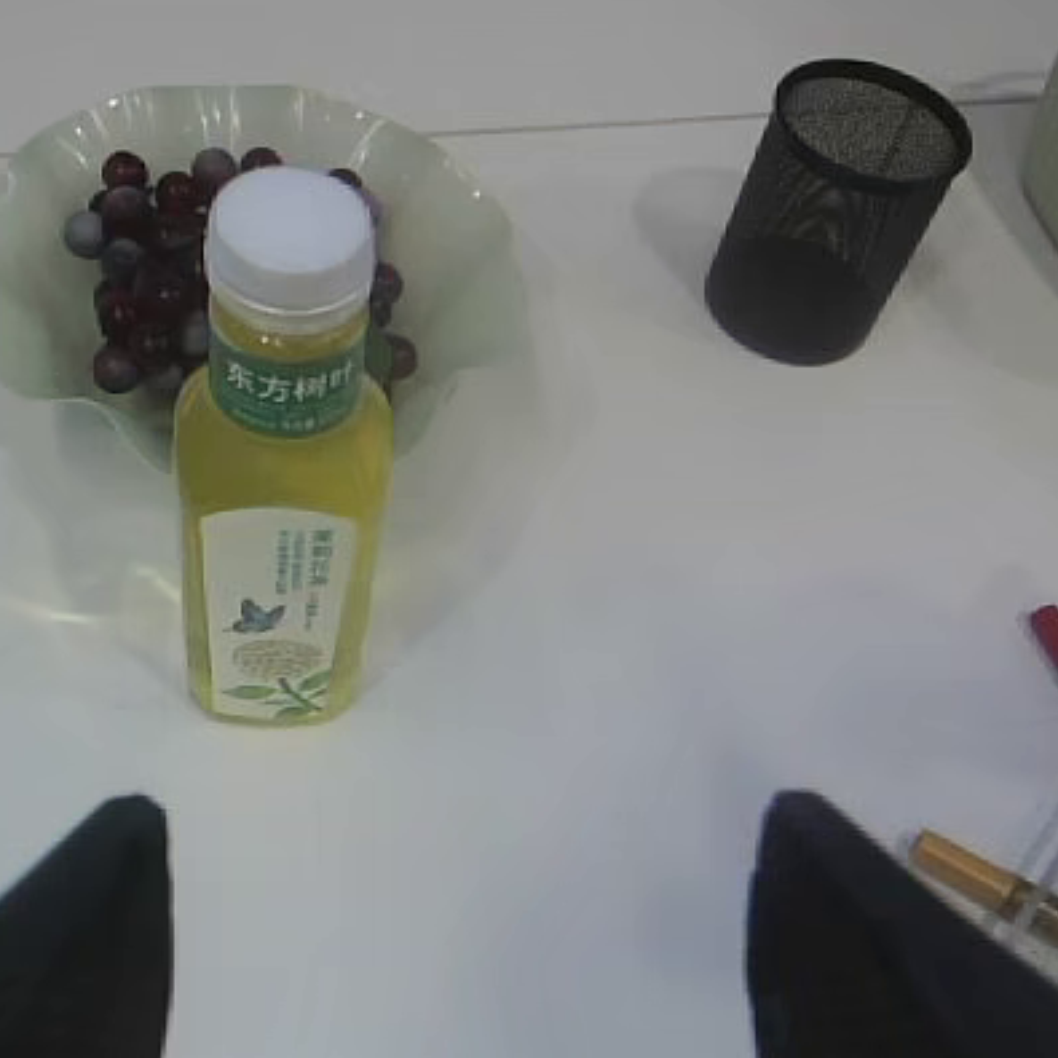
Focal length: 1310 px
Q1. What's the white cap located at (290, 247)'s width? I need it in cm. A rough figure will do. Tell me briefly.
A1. I'd put it at 4 cm.

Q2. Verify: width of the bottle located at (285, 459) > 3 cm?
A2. yes

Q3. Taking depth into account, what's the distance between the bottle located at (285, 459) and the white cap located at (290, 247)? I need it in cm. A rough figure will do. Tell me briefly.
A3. Looks like 6 cm.

